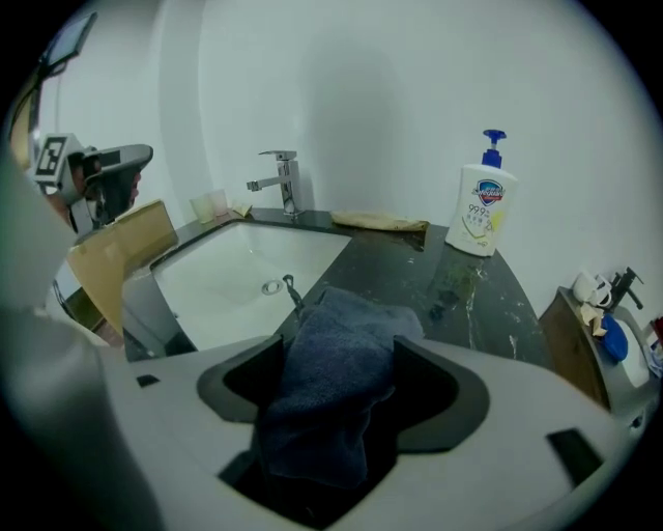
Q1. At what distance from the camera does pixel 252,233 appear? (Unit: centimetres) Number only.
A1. 41.0

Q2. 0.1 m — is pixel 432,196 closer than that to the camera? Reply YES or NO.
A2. NO

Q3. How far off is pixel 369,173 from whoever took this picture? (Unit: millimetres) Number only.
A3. 362

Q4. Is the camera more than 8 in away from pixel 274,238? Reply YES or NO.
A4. YES

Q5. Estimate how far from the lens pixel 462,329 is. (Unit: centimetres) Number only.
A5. 12.0

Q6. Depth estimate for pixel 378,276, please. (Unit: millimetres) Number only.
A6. 196

